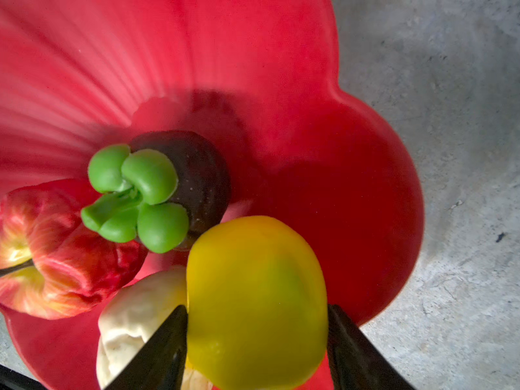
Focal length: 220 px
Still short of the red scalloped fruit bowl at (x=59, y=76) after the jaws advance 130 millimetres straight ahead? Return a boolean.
false
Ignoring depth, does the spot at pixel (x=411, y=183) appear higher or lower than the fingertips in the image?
higher
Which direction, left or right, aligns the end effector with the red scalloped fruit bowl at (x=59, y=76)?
left
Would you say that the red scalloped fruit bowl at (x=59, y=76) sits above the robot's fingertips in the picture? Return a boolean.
true
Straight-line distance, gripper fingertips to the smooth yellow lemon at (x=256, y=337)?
approximately 2.4 centimetres
